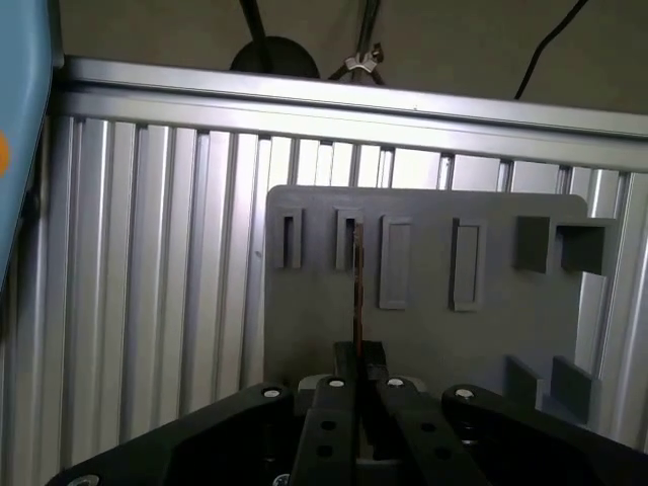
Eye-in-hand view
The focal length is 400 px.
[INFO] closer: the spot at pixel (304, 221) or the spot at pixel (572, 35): the spot at pixel (304, 221)
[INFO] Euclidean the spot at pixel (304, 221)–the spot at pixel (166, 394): 0.151 metres
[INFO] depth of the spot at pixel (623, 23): 1.121 metres
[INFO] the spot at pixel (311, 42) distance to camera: 1.092 metres
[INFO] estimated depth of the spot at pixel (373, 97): 0.254 metres
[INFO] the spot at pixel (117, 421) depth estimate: 0.269 metres
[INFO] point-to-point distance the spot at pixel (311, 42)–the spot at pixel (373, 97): 0.962 metres
